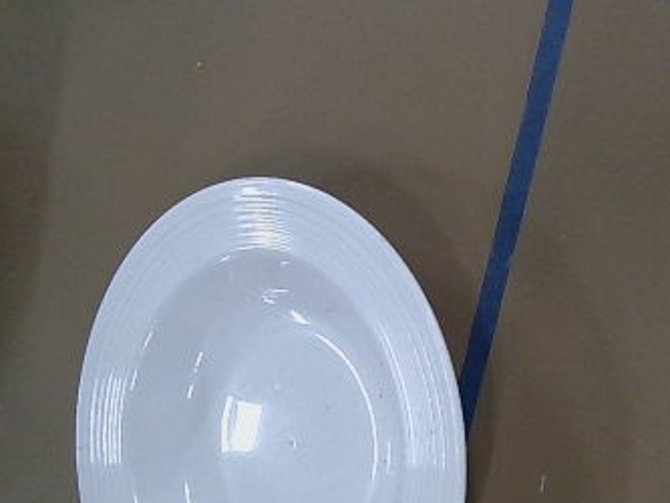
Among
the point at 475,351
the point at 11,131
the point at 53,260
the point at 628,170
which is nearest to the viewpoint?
the point at 628,170

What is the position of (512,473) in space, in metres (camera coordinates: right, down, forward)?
(0.065, 0.082, 0.334)

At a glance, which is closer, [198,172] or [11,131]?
[198,172]

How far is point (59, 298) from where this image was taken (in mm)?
532

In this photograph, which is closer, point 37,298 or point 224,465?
point 224,465

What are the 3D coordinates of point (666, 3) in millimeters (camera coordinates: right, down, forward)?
(111, -83, 313)

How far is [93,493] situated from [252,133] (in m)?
0.19

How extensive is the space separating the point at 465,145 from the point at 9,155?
0.33m

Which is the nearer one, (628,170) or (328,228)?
(628,170)

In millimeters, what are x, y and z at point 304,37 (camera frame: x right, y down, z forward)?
(-13, -95, 423)

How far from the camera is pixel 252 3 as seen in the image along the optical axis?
1.465 ft

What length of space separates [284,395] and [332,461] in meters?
0.04

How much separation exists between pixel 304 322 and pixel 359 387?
3.9 cm

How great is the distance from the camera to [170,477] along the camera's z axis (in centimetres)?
42.8

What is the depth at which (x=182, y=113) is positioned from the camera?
475 millimetres

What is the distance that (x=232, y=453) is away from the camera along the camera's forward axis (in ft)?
1.37

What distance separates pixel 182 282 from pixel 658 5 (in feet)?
0.75

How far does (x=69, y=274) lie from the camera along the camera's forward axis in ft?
1.73

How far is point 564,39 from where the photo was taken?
0.34m

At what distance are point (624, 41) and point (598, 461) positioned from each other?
14.6 cm

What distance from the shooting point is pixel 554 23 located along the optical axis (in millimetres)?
341

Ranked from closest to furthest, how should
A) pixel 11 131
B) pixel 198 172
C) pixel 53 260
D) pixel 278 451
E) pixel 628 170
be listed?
pixel 628 170 < pixel 278 451 < pixel 198 172 < pixel 53 260 < pixel 11 131

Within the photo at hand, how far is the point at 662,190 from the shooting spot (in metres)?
0.31
